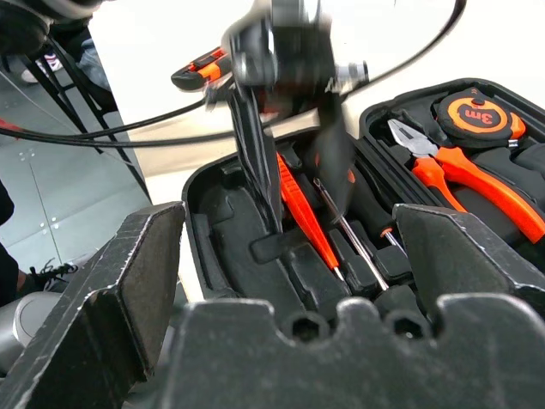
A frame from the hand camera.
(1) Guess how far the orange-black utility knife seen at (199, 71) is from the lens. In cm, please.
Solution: 35.9
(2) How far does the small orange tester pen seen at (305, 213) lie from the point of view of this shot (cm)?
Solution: 22.6
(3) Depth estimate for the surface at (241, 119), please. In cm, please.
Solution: 19.5
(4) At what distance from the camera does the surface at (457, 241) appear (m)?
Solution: 0.072
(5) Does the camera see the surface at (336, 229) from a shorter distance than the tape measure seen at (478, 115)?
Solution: Yes
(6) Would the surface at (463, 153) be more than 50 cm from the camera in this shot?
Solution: No
